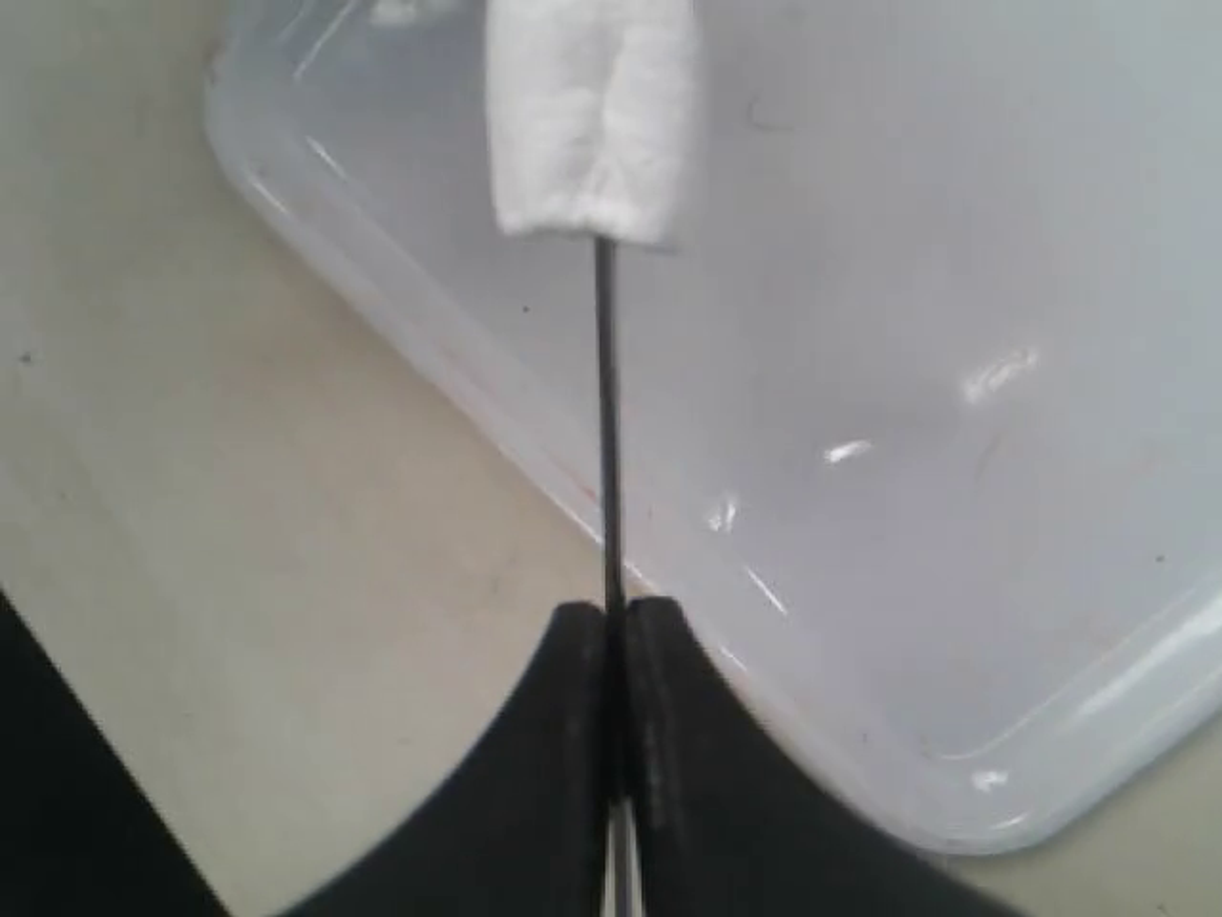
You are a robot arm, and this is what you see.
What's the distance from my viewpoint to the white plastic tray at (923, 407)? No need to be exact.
Approximately 21 cm

